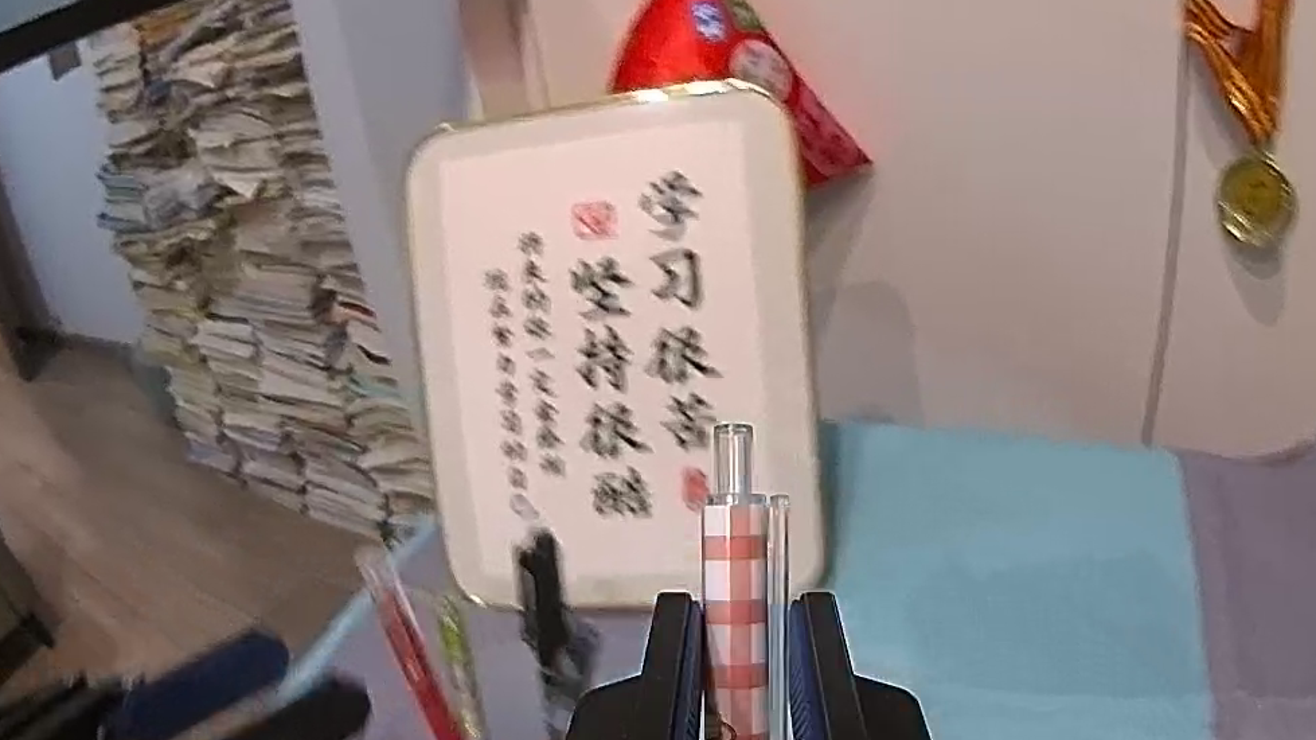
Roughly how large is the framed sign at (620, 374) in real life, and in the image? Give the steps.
Real size ≈ 24.2 cm
Edge pixels: (594, 104), (643, 606)
Apparent size = √((643 - 594)² + (606 - 104)²) = 504 px
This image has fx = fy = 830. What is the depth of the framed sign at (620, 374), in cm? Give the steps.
Distance = focal length × real size / apparent size = 830 × 24.2 / 504 = 39.9 cm
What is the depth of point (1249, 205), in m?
0.49
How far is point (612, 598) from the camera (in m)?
0.40
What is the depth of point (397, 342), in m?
0.86
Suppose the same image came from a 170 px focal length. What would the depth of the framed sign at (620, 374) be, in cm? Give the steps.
Distance = focal length × real size / apparent size = 170 × 24.2 / 504 = 8.2 cm
